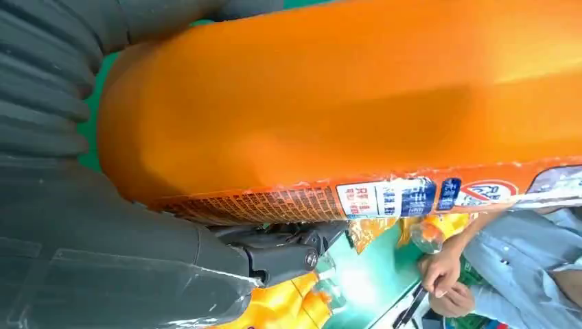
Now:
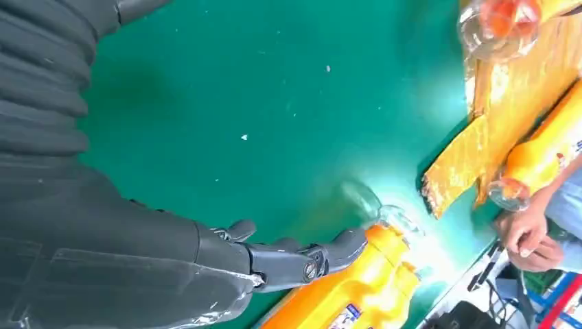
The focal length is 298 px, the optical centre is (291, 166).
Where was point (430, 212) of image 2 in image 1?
[352, 247]
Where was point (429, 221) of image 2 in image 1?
[350, 255]
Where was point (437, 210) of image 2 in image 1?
[359, 244]
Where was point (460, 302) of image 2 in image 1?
out of view
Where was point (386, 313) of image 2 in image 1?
out of view
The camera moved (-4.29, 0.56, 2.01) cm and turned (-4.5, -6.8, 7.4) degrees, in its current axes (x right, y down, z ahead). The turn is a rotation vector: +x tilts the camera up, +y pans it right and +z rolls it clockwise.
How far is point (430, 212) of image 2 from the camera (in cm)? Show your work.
Match in image 1: (352, 247)
Lens distortion: small
With the camera's turn undone = (352, 247) rotated by (4.5, 6.8, -7.4) degrees = (397, 214)
Disparity in x = 397 − 430 = -33 px
Pixels from centre = 397 − 291 = 106 px
Depth = (focal length × move right − pixels from centre × move ahead) / disparity = (298 × (-4.29) − 106 × 2.01) / (-33) = (-1278.42 − 213.06) / (-33) = -1491.48 / (-33) = 45.2 cm
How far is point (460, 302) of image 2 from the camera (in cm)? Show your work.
Match in image 1: out of view, so can't triangulate
Depth by eye ≈ 80.3 cm
